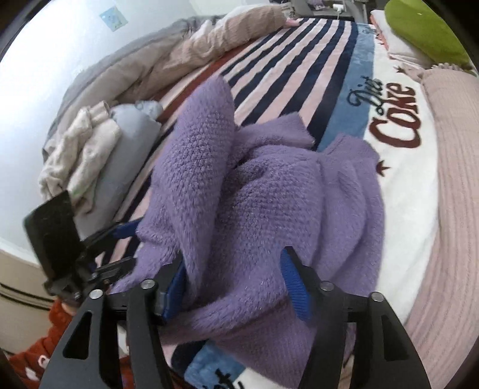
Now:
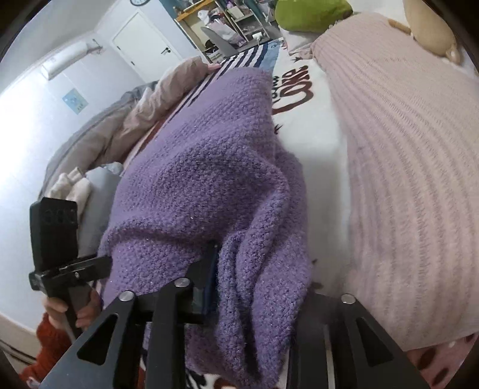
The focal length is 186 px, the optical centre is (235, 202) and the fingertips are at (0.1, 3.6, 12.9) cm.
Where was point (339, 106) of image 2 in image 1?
[446, 189]
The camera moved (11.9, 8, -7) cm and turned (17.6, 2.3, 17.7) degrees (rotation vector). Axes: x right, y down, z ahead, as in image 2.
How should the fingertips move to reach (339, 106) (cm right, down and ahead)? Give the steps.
Match in image 1: (446, 189)
Lens distortion: too large to triangulate
Estimated depth ~ 21.6 cm
Right of the camera ~ 15.5 cm
Down from the camera ~ -14.4 cm
From the fingertips = (right, down, depth) - fingertips = (15.5, -14.4, 21.6) - (0.1, 3.6, 12.9) = (15.4, -18.0, 8.7) cm
Is that point where the fingertips would close? no
